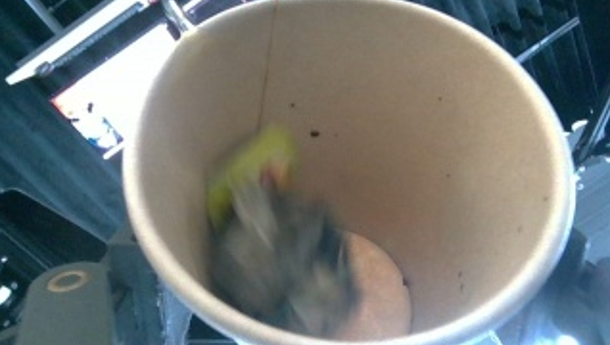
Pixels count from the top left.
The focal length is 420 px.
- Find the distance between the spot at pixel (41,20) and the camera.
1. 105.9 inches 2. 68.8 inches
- 2. 68.8 inches
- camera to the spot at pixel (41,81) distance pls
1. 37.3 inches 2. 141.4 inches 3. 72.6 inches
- 3. 72.6 inches
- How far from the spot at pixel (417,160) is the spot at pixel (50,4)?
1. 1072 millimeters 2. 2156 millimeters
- 2. 2156 millimeters
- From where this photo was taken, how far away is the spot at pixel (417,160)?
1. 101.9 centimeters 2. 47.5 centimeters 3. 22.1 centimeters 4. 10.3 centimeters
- 4. 10.3 centimeters
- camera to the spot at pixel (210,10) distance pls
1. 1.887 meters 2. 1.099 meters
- 1. 1.887 meters
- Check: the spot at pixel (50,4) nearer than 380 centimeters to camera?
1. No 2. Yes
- 2. Yes
